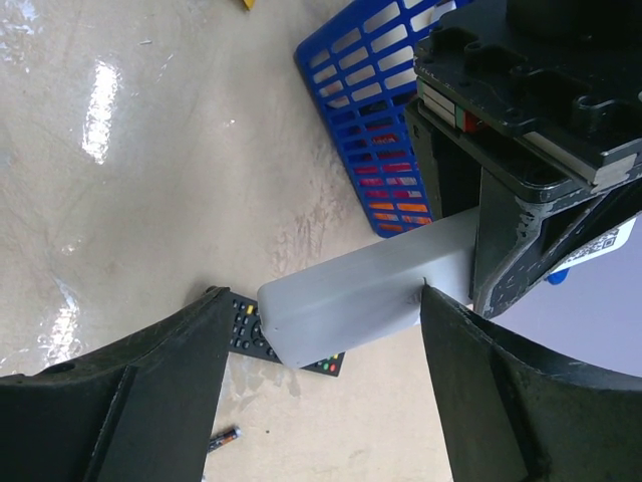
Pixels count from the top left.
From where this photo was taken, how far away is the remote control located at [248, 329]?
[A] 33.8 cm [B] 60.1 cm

A

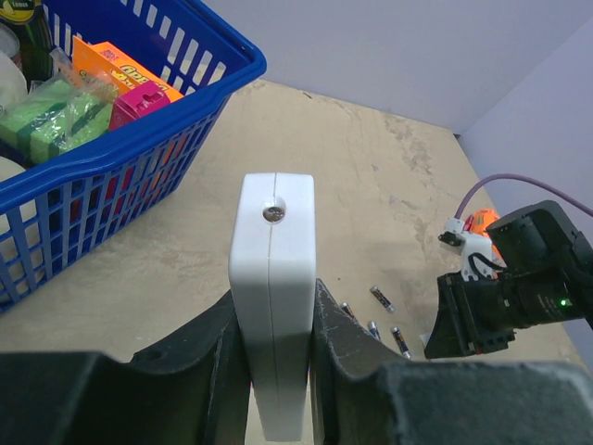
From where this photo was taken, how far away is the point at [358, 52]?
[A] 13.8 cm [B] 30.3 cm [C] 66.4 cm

C

